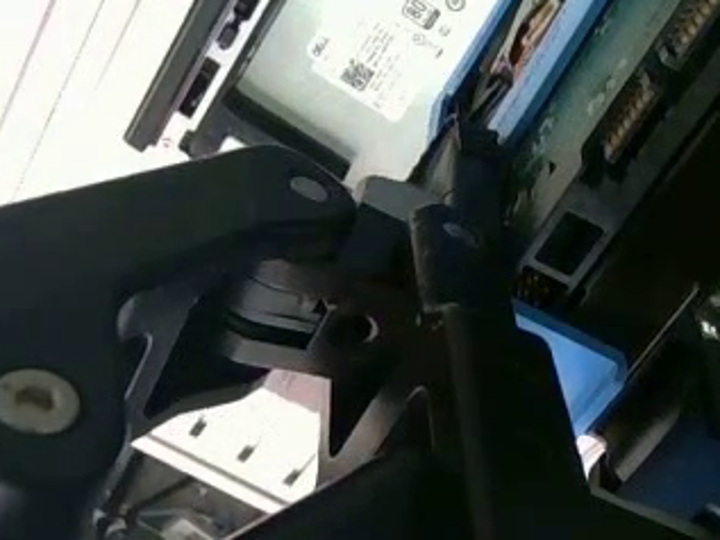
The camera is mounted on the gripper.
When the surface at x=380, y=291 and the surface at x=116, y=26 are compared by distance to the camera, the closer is the surface at x=380, y=291.
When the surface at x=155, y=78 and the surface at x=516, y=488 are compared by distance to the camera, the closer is the surface at x=516, y=488.
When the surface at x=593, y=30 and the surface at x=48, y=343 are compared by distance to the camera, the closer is the surface at x=48, y=343.
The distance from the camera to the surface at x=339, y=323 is 4.4 inches.
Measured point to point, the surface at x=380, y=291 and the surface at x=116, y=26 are 17.9 inches apart.
